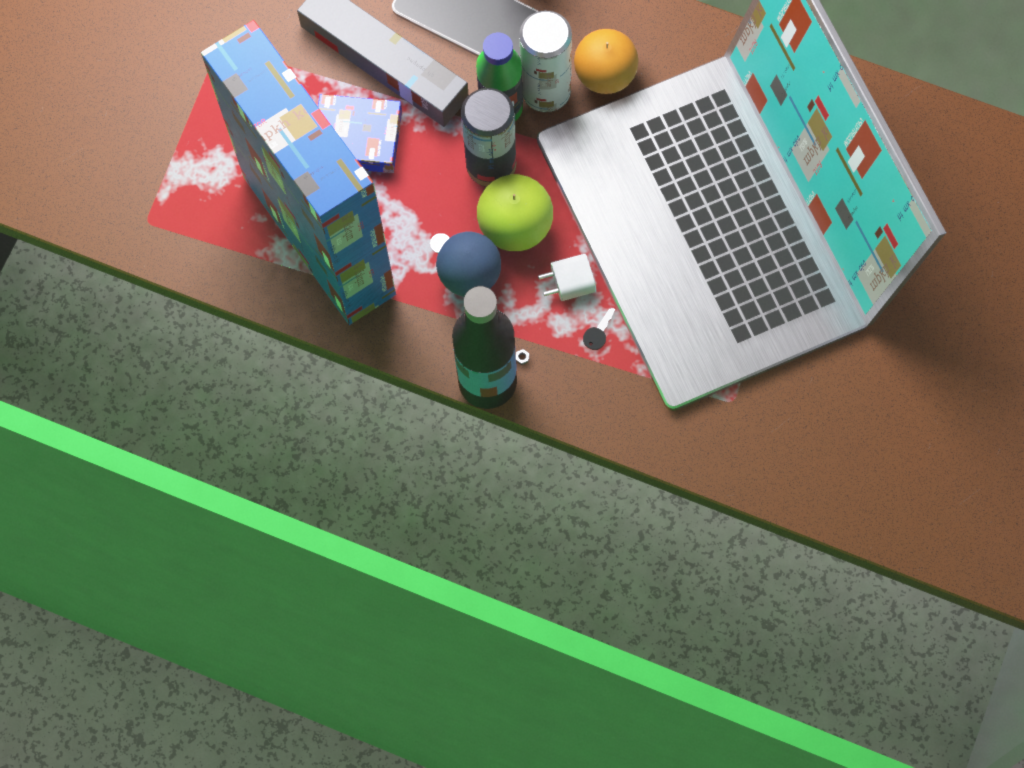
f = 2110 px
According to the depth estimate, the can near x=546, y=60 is 7 ft from the camera.
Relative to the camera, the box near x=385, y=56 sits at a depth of 7 ft.
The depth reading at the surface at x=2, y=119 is 7 ft.
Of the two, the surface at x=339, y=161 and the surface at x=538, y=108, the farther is the surface at x=538, y=108.
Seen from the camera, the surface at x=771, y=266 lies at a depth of 7 ft.
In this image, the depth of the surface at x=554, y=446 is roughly 7 ft.
